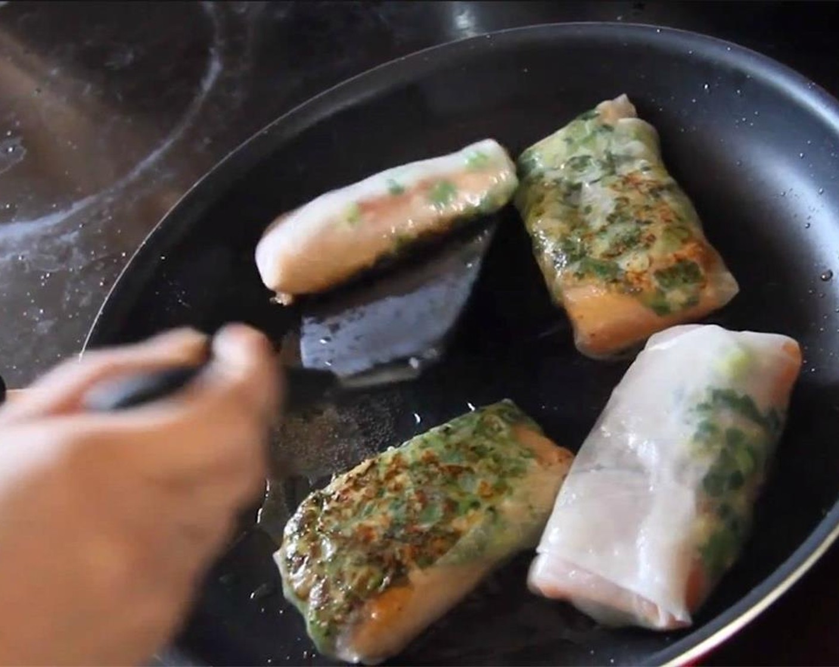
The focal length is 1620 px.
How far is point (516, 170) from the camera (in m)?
0.625
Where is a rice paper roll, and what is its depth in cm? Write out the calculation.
Pixel: (667, 478)
Opposite edges: (589, 614), (752, 332)
Apparent size = sqrt((752 - 589)^2 + (614 - 332)^2) = 326 px
True size ≈ 10.5 cm
Depth = focal length * true size / apparent size = 1620 * 10.5 / 326 = 52.2 cm
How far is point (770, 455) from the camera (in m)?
0.524
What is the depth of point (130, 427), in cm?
55.9
